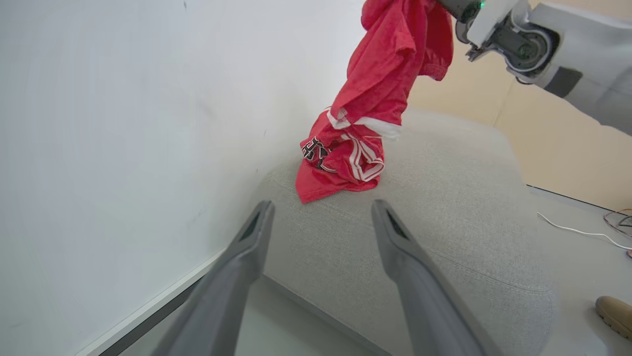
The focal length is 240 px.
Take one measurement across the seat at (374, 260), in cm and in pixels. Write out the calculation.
Actual size ≈ 51.6 cm
Edges: (279, 288), (536, 215)
Size in pixels = √((536 − 279)² + (288 − 215)²) = 267 px
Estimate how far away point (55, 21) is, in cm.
25.0
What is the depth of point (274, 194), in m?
0.469
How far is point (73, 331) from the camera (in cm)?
37.8
